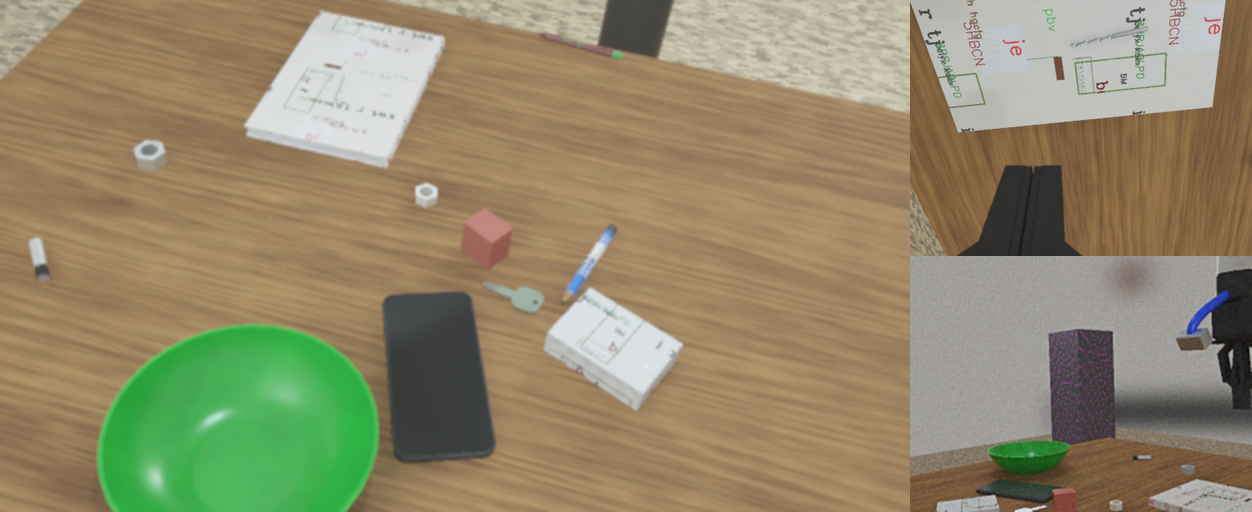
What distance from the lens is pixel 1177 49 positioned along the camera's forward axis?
0.250 m

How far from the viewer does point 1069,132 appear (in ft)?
0.999

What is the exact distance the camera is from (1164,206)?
36.0cm

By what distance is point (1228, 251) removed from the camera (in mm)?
404

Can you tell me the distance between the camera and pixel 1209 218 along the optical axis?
0.371 meters

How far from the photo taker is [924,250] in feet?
5.285

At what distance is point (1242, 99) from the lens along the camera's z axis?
289 millimetres

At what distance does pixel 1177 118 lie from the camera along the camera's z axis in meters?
0.299

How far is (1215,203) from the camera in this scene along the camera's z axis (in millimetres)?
359

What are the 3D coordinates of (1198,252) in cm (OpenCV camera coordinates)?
(13.9, 14.9, 40.4)
